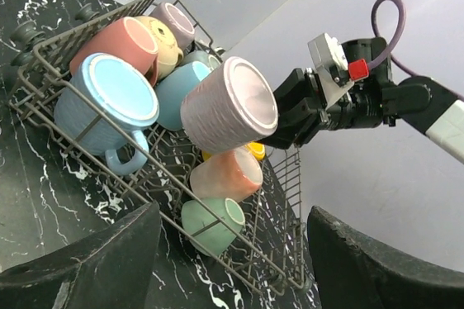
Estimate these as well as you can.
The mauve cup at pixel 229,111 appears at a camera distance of 14.0 inches.
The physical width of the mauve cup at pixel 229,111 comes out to 4.9 inches.
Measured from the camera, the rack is 12.8 inches away.
